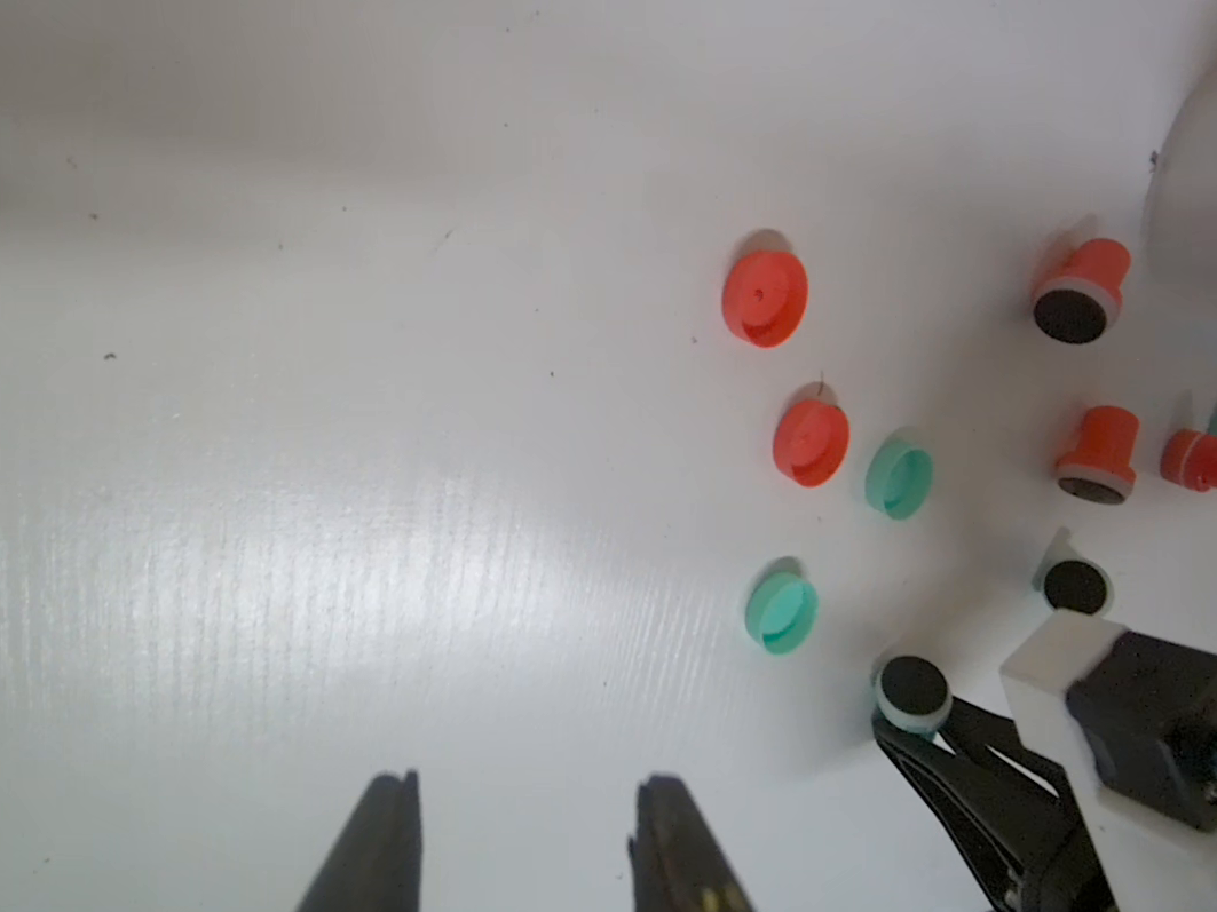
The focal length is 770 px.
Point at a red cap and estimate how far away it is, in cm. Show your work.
Pixel: (765, 291)
Endpoints: (765, 251), (765, 347)
Apparent span = 347 − 251 = 96 px
Real span ≈ 2.7 cm
Distance = focal length × real span ÷ apparent span = 770 × 2.7 ÷ 96 = 21.7 cm
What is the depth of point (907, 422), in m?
0.276
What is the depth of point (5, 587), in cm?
15.6
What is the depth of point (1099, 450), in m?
0.317
